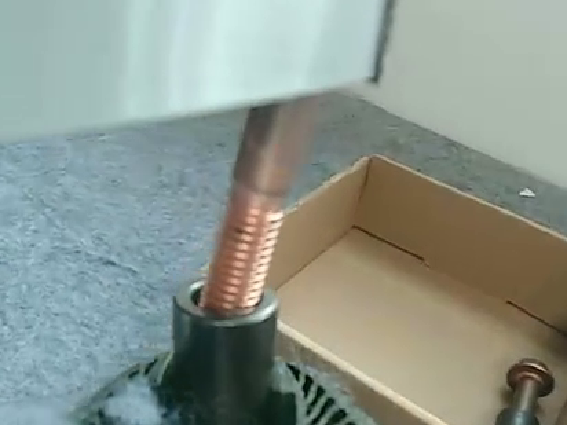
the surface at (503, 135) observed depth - 19.0 inches
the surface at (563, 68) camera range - 17.3 inches
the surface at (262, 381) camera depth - 4.2 inches
